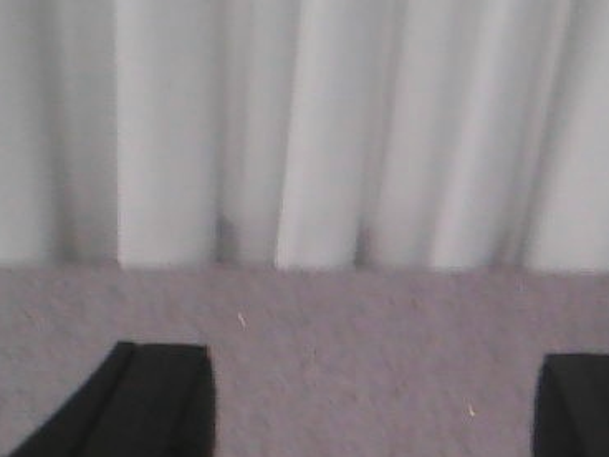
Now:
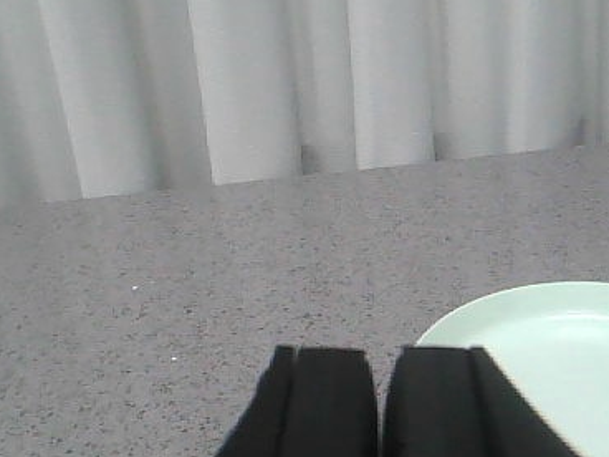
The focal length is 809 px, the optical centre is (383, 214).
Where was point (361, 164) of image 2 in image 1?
[280, 262]
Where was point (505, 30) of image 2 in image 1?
[447, 151]
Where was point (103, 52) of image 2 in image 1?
[9, 113]
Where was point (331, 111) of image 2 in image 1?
[255, 196]
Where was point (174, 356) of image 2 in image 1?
out of view
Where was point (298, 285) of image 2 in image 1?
hidden
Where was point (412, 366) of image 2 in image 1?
on the gripper
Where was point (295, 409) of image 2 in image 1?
on the gripper
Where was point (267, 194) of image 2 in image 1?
[173, 287]
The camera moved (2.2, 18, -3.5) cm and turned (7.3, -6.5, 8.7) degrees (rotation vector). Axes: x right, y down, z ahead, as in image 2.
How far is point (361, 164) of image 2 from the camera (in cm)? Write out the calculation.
Match in image 1: (280, 262)
Lens distortion: small
Corrected for the turn = (280, 262) rotated by (-7.3, 6.5, -8.7) degrees = (388, 374)
Shift in y = 374 - 164 = 210 px
Pixels from centre = 374 - 214 = 160 px
Depth = (focal length * move down - pixels from centre * move ahead) / shift = (809 * 18 - 160 * (-3.5)) / 210 = (14562 - (-560)) / 210 = 15122 / 210 = 72.0 cm
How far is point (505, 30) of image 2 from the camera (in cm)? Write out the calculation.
Match in image 1: (447, 151)
Lens distortion: small
Corrected for the turn = (447, 151) rotated by (-7.3, 6.5, -8.7) degrees = (537, 238)
Shift in y = 238 - 30 = 208 px
Pixels from centre = 238 - 214 = 24 px
Depth = (focal length * move down - pixels from centre * move ahead) / shift = (809 * 18 - 24 * (-3.5)) / 208 = (14562 - (-84)) / 208 = 14646 / 208 = 70.4 cm
